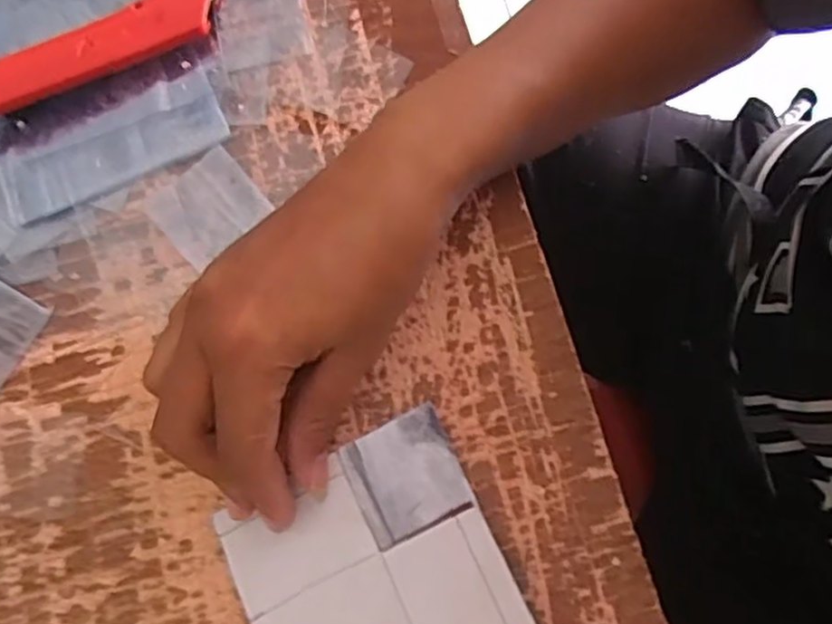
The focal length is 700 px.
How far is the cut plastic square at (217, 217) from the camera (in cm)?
33.7
